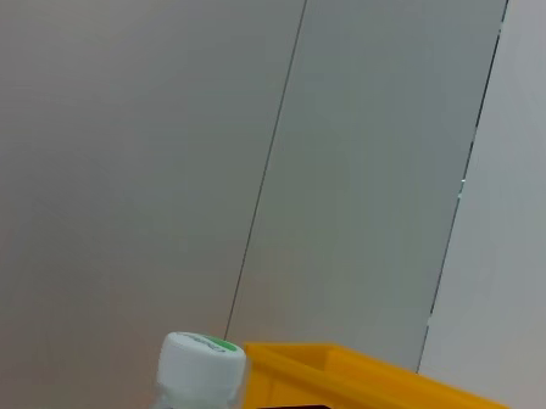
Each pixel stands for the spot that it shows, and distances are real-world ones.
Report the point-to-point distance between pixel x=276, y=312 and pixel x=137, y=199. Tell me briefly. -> approx 22.6 centimeters
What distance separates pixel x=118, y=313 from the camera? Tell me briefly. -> Roughly 58.1 centimeters.
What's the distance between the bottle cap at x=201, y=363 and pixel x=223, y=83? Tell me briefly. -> They're about 39.5 centimeters apart.
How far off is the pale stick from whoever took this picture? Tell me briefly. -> I can't find the pale stick in this picture.
